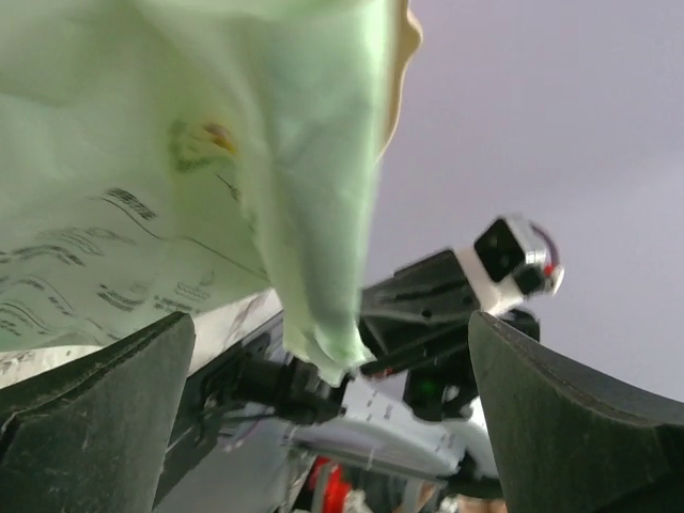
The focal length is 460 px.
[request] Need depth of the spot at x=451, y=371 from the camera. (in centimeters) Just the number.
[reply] 43.3
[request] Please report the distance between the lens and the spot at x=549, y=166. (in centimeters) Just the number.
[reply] 79.5
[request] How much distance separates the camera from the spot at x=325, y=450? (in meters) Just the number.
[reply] 0.916
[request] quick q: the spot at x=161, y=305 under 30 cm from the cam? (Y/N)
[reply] Y
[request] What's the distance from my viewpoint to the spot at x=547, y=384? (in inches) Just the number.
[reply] 3.4
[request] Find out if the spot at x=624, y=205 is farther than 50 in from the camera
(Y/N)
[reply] N
